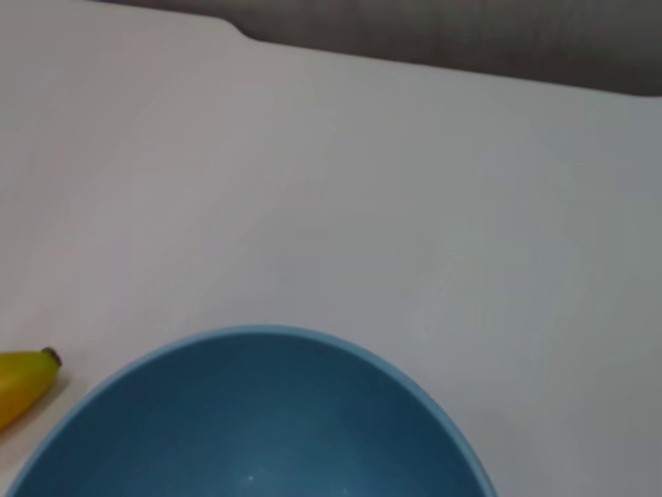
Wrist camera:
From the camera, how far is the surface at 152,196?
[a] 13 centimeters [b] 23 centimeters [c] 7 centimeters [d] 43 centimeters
d

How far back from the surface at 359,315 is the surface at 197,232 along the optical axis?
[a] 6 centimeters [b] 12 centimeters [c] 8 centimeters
a

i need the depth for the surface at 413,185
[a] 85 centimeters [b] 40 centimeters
b

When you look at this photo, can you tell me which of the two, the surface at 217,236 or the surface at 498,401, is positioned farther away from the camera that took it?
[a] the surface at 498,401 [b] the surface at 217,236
b

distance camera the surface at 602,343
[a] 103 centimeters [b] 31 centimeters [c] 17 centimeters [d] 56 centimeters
b

